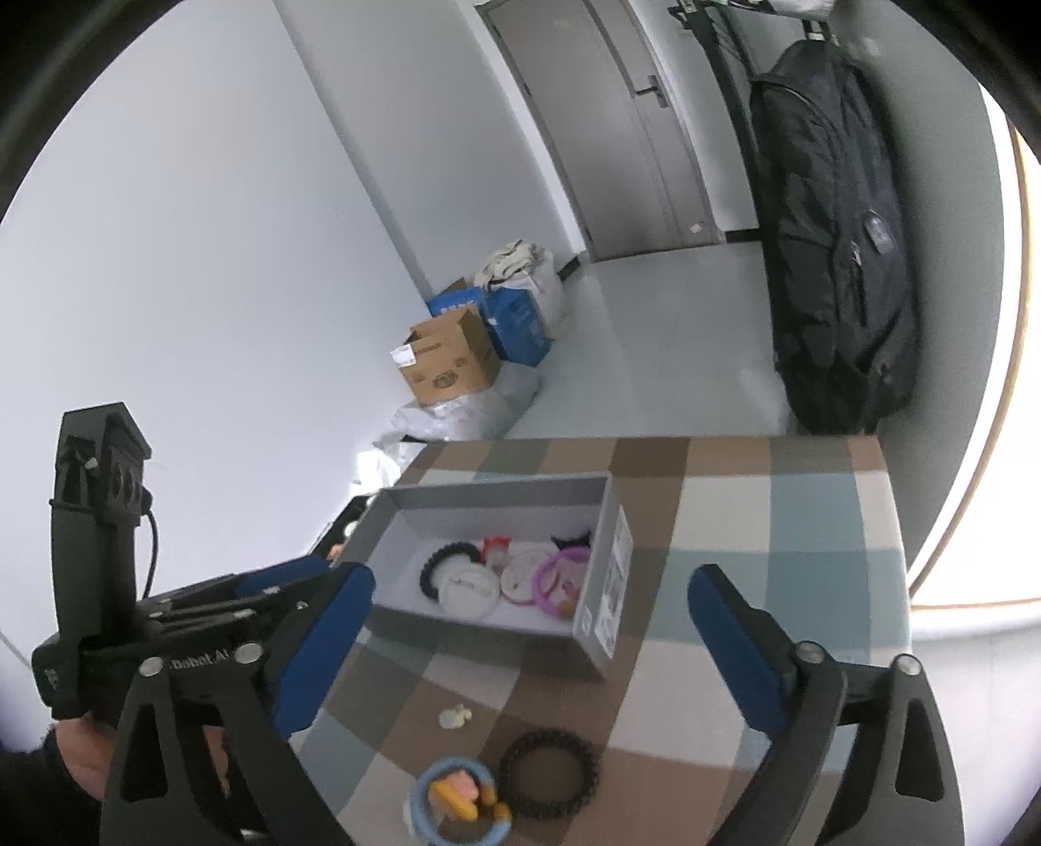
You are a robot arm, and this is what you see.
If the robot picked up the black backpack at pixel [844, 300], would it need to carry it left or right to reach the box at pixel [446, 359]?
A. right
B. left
B.
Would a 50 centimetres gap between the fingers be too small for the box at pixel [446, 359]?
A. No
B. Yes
A.
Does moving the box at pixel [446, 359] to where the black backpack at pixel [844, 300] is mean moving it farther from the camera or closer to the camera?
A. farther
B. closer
B.
